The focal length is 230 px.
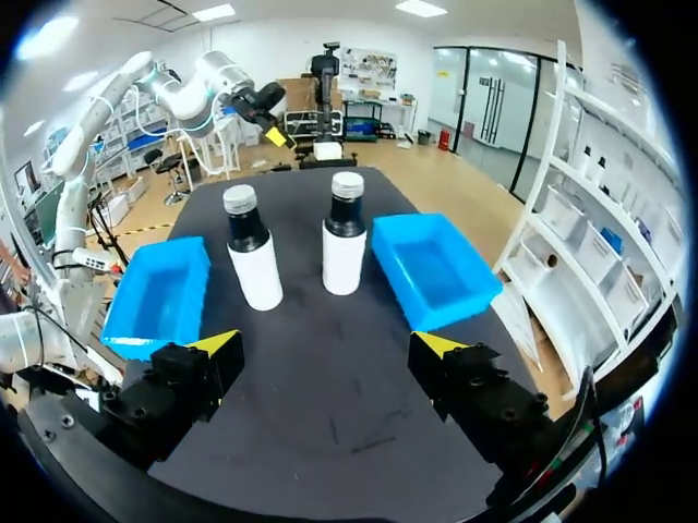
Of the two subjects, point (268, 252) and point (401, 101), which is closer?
point (268, 252)

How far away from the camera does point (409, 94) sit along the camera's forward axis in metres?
3.69

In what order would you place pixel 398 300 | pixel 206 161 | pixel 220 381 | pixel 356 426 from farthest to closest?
pixel 206 161
pixel 398 300
pixel 356 426
pixel 220 381

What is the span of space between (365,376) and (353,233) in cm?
19.7

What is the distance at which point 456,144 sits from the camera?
357.2 centimetres

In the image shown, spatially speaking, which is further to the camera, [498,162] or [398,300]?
[498,162]

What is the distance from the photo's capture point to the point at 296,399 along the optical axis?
10.05 inches

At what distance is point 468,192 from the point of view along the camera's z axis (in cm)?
247.5

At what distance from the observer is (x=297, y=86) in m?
3.03

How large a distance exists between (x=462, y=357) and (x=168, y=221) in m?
2.44

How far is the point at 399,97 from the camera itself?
374.6 cm

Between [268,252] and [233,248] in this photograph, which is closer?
[233,248]

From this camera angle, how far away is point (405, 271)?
34.1cm

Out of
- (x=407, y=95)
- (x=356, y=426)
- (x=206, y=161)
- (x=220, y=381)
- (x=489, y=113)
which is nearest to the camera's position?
(x=220, y=381)

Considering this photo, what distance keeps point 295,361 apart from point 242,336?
0.300 feet

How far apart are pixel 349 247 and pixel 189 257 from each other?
0.32m

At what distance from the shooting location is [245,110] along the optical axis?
0.41 m

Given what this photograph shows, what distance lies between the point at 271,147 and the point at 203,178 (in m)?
1.34

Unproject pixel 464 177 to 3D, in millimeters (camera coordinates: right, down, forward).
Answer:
(1848, -1128, 2834)

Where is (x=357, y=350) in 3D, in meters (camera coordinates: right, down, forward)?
(0.031, 0.139, 0.314)

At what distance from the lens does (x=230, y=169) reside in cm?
264.3

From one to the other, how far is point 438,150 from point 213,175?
3740 millimetres

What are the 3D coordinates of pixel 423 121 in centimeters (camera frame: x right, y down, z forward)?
(189.8, -289.9, 414.0)
